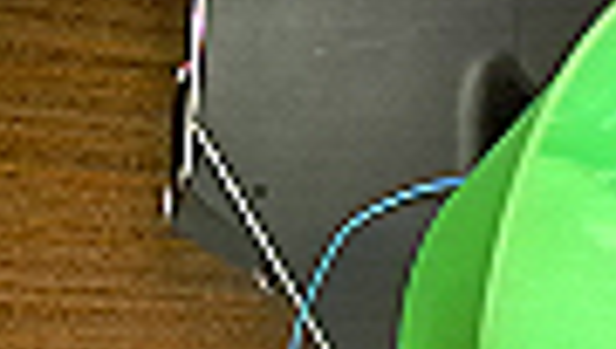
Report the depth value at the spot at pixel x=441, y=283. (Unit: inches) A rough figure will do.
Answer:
about 6 inches
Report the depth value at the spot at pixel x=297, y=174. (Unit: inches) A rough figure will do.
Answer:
about 16 inches
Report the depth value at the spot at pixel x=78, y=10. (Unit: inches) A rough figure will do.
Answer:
about 27 inches
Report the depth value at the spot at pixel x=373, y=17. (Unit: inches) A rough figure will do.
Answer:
about 17 inches
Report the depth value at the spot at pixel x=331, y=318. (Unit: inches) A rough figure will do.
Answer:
about 16 inches
